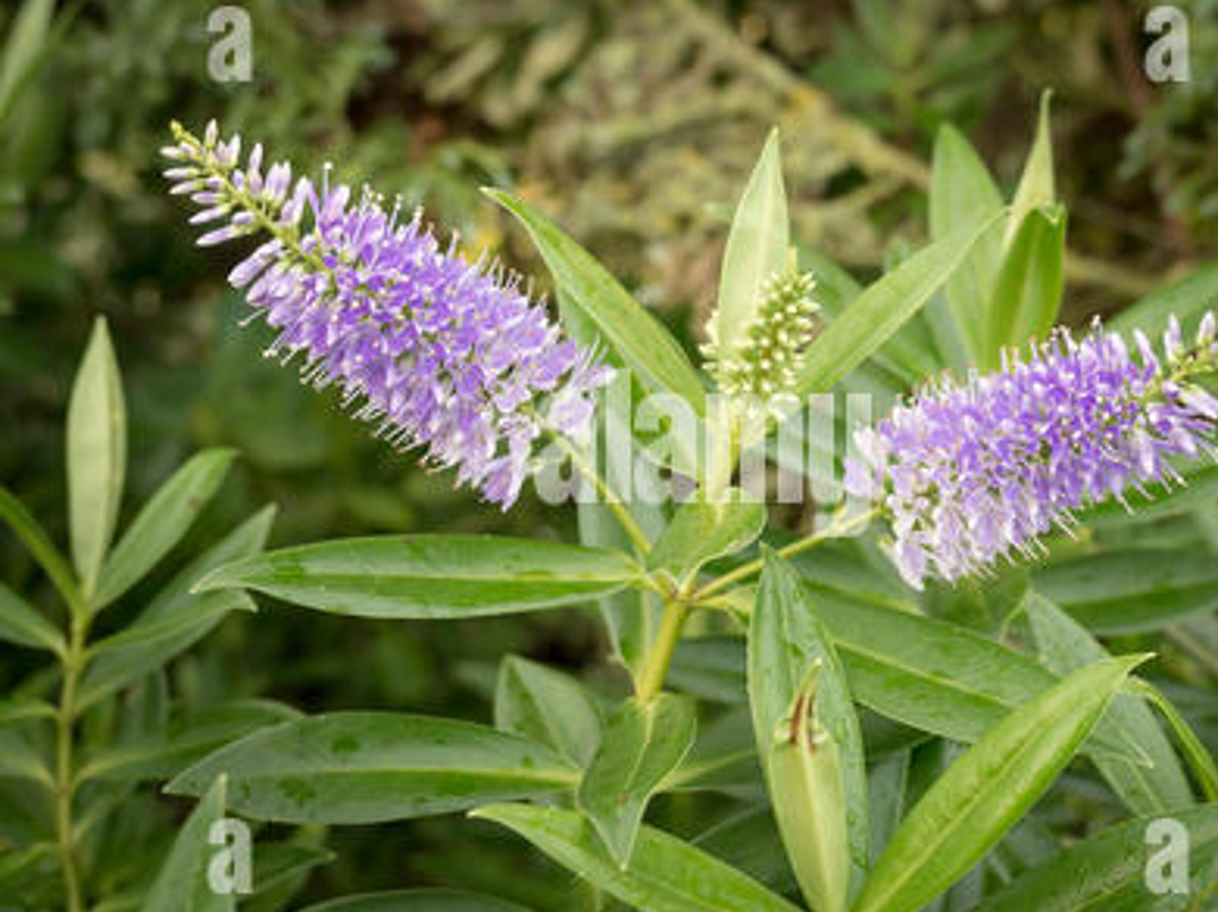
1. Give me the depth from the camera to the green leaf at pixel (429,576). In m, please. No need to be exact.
0.37 m.
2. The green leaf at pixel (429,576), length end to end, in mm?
70 mm.
